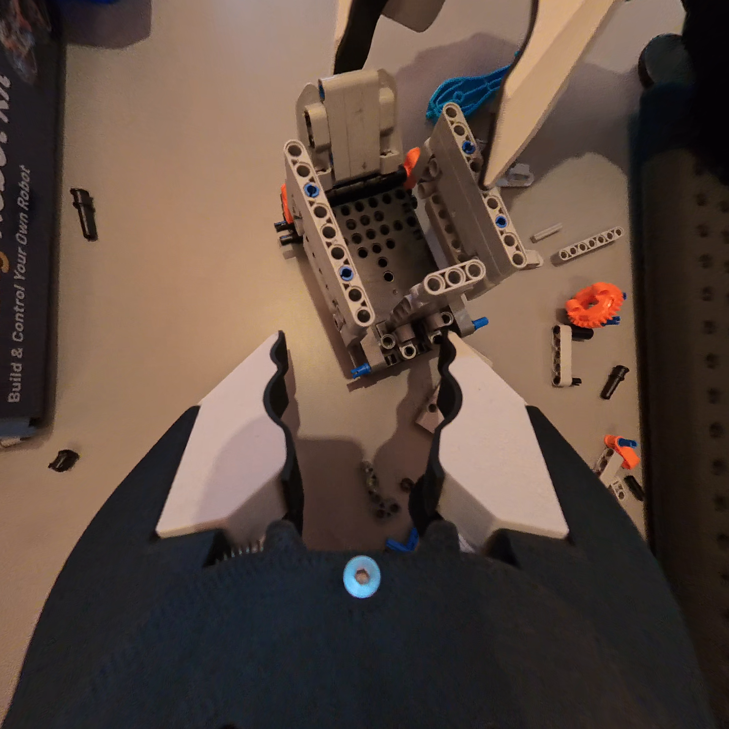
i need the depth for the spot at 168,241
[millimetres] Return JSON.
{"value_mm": 166}
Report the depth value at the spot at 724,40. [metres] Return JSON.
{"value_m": 0.170}
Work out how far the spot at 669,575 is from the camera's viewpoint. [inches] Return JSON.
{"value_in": 7.3}
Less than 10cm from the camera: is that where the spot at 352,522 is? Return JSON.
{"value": false}
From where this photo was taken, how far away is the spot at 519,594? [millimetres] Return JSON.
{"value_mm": 47}
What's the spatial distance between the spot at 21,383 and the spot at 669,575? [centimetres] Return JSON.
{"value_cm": 35.9}
